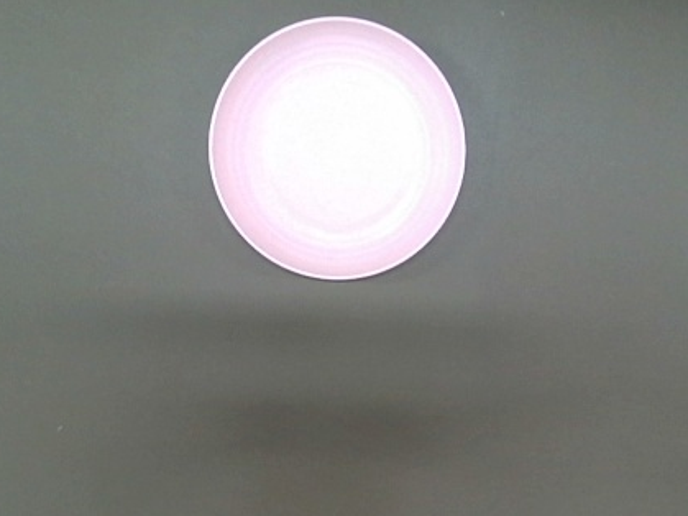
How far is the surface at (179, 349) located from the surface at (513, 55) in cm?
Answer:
approximately 36.3 cm
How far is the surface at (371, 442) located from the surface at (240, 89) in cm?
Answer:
approximately 30.8 cm
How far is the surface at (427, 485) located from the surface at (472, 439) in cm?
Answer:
approximately 5.6 cm
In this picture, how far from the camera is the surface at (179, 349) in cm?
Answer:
approximately 53.5 cm
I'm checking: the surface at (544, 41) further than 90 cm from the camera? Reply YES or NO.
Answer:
NO
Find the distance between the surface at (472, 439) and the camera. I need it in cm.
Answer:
approximately 53.7 cm
